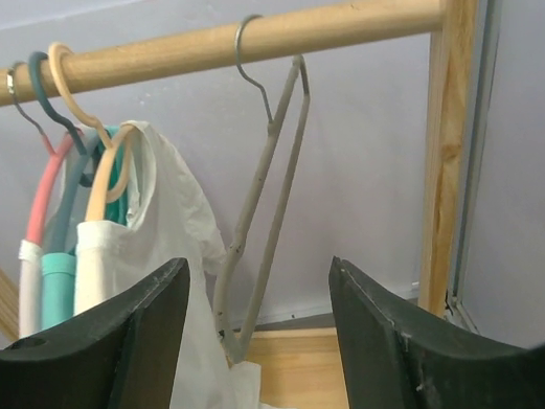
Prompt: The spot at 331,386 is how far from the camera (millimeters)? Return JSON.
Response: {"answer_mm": 652}

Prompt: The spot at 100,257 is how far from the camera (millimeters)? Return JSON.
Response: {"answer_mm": 265}

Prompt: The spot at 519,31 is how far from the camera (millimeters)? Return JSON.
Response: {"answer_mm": 478}

